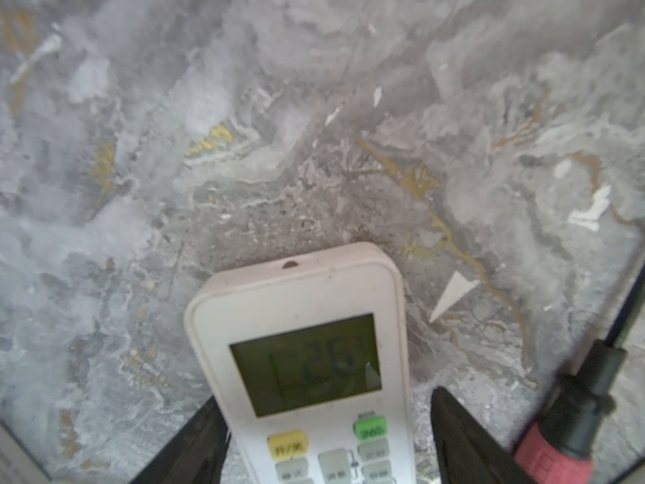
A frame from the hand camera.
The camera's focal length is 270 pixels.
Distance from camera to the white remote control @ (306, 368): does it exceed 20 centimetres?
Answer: No.
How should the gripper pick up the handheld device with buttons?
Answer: It should grasp the device gently by its opposite side edges, avoiding pressure on the display and the buttons.
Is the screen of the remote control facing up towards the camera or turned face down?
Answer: Facing up
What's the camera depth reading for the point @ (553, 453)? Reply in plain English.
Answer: The camera is 10.2 centimetres from the point @ (553, 453).
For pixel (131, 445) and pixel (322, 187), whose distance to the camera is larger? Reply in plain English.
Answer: Pixel (131, 445), I'd say.
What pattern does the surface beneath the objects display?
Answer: The surface has a grey and white marbled pattern with yellowish-brown veins.
